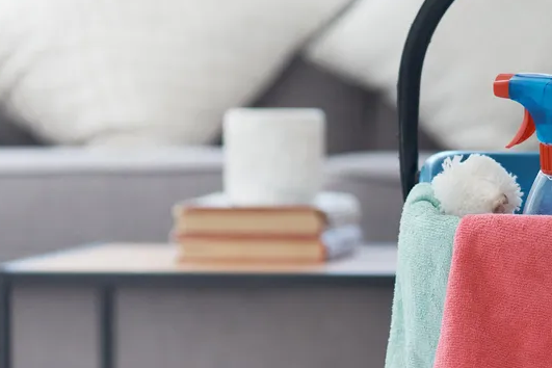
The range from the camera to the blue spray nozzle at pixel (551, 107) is 141.4 centimetres.
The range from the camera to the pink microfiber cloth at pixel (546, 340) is 136.7 centimetres.
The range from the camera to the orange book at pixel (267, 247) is 199.9 centimetres.
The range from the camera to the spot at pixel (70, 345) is 237.6 centimetres.
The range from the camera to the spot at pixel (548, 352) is 136.8 centimetres.
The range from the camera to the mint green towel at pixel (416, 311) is 140.4 centimetres.
